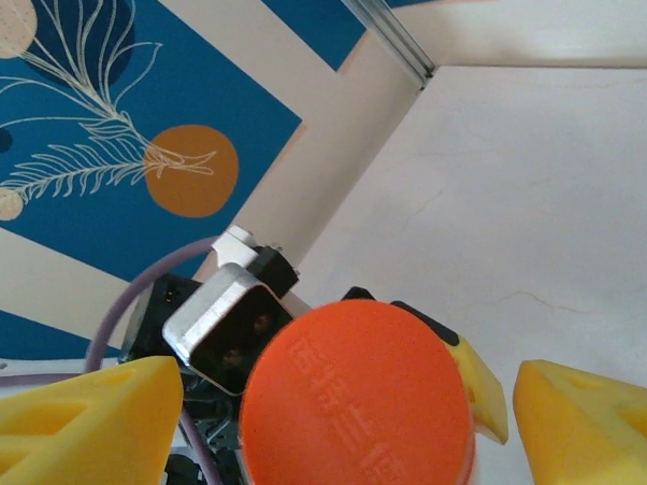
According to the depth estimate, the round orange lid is 0.085 metres from the camera.
